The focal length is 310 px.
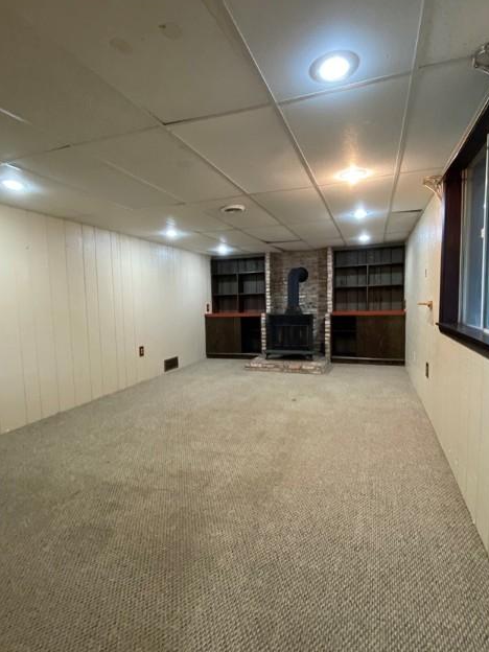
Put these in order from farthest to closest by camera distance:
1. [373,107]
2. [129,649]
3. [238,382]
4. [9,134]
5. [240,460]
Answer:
[238,382] > [240,460] > [9,134] > [373,107] > [129,649]

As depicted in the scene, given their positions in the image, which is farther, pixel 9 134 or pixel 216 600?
pixel 9 134

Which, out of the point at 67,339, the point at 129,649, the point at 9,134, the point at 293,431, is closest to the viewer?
the point at 129,649

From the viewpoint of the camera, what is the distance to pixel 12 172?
228 centimetres

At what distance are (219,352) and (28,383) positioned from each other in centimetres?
352

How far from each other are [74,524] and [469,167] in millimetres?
3304

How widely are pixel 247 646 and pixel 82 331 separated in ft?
11.4

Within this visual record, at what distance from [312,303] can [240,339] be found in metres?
1.60

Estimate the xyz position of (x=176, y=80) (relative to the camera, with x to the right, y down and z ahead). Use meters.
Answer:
(-0.27, -1.01, 1.29)

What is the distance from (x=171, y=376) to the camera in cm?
490

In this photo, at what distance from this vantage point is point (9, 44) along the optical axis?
1.14m

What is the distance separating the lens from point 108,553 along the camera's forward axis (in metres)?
1.49

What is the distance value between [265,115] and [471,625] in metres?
2.28

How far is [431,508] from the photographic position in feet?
5.35

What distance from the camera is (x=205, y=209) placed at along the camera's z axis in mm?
3150

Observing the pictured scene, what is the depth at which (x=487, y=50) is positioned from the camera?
1065 millimetres

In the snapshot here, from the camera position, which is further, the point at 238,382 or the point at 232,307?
the point at 232,307

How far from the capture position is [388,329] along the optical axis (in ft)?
16.4

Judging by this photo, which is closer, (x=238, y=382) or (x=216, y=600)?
(x=216, y=600)

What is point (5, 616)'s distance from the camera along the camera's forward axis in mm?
1228

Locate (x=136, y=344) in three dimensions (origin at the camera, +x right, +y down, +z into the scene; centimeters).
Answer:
(-154, 27, 458)

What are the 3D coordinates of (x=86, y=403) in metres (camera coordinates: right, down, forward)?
(-1.83, 0.91, 3.75)

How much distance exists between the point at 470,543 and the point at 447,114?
82.9 inches
